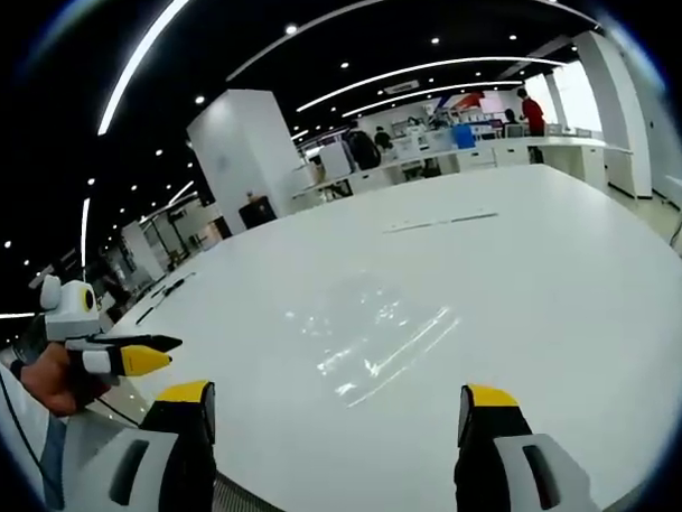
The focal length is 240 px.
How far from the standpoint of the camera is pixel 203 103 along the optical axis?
9.057ft

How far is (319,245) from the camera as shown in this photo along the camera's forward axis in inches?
26.54

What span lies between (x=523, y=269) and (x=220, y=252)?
1364 millimetres

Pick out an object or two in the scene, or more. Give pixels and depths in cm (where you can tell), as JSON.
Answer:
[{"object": "table", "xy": [559, 277]}, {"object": "strip", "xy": [444, 222], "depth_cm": 52.5}, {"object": "bag", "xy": [380, 338], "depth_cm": 27.7}]

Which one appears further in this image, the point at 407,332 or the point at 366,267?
the point at 366,267

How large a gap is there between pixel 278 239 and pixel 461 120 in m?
6.079

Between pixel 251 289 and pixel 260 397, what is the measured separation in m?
0.360

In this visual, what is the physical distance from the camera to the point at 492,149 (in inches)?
72.09

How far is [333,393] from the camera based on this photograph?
22.3 centimetres

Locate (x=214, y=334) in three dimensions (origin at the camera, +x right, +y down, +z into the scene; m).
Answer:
(-0.264, 0.160, 0.421)

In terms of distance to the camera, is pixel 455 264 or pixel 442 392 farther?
pixel 455 264

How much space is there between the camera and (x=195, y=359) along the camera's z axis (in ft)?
1.184

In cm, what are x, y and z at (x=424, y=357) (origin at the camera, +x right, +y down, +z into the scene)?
(9.1, 10.8, 22.5)

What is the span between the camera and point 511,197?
0.521 metres

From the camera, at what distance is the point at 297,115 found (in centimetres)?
510.5

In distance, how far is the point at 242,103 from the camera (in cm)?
236.5

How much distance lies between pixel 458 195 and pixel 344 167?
79.67 inches

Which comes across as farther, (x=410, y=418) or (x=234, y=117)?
(x=234, y=117)
